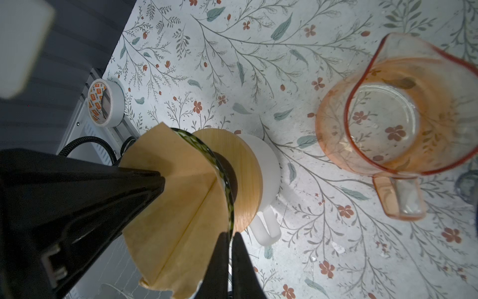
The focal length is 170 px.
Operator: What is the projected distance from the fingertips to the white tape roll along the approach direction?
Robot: Approximately 10.6 inches.
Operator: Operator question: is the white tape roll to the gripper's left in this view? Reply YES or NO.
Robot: YES
